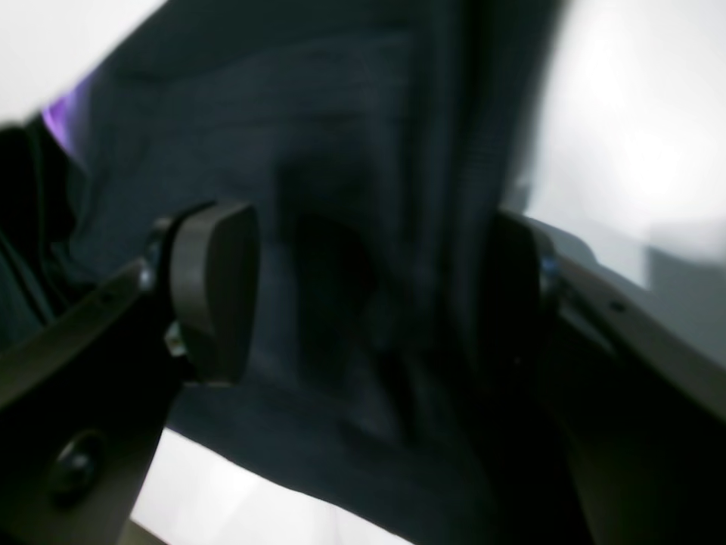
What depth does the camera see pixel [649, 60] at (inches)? I'd estimate 3.3 inches.
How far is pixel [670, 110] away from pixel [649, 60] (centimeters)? About 1.1 centimeters.
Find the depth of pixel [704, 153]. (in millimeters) 82 millimeters or so.
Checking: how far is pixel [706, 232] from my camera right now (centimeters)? That's 8.5 centimeters.
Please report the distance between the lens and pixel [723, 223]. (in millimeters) Pixel [723, 223] sits about 83 millimeters away.
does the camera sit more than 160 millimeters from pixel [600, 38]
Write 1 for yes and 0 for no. 0
